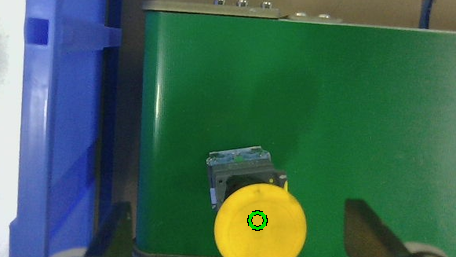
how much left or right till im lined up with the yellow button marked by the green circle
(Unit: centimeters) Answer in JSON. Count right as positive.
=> {"right_cm": 1.0}
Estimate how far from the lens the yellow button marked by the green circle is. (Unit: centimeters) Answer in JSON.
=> {"value_cm": 15.7}
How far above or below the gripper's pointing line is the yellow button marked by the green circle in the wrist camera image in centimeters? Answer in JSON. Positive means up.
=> {"up_cm": -0.2}
